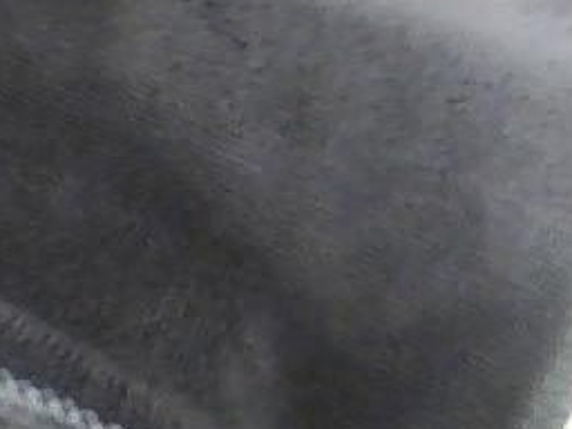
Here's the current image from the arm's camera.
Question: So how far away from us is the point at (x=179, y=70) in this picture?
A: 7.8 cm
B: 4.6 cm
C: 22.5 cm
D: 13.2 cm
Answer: D

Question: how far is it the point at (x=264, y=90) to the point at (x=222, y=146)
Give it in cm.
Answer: 0.8 cm

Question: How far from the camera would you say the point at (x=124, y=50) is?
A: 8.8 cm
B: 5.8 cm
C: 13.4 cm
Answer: C

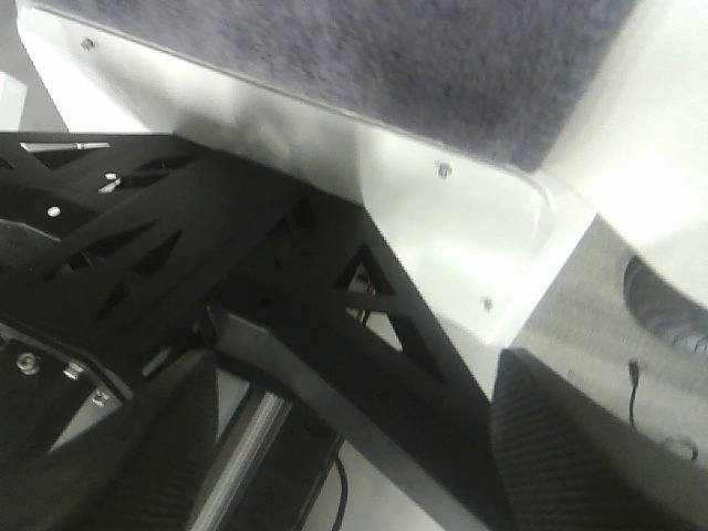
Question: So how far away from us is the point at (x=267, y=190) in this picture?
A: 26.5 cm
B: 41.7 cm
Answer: B

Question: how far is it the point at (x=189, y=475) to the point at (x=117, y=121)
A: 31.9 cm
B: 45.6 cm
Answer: B

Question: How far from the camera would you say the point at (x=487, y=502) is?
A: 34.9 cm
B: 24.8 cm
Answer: B

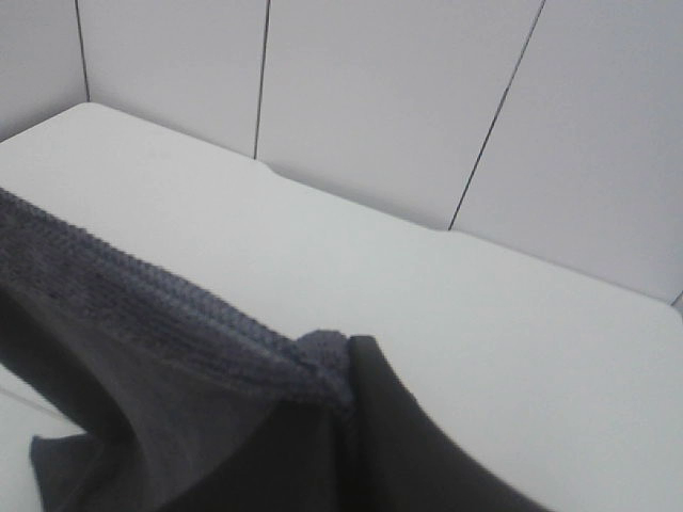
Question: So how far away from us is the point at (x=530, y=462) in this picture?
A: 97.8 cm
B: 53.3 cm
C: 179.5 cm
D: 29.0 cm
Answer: B

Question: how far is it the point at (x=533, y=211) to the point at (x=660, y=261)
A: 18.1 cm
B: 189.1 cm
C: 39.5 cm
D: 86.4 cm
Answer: A

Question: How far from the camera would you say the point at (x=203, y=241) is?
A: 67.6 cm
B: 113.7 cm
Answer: A

